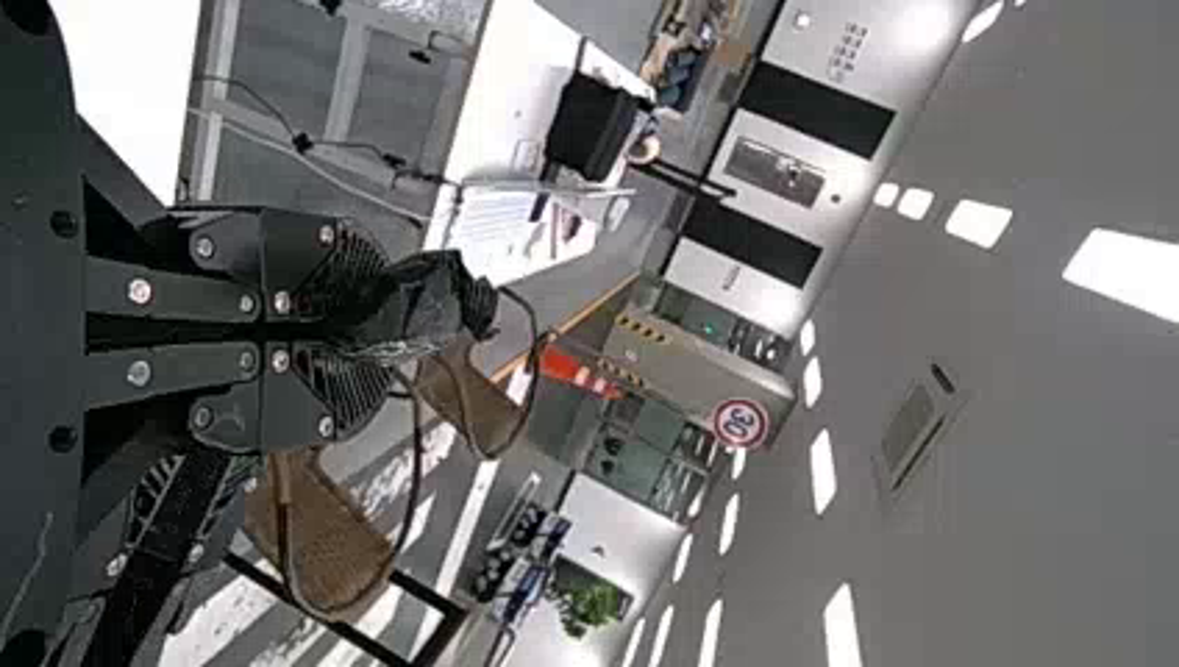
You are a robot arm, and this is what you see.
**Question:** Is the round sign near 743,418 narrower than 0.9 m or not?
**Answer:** yes

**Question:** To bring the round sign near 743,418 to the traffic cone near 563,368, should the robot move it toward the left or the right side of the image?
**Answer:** left

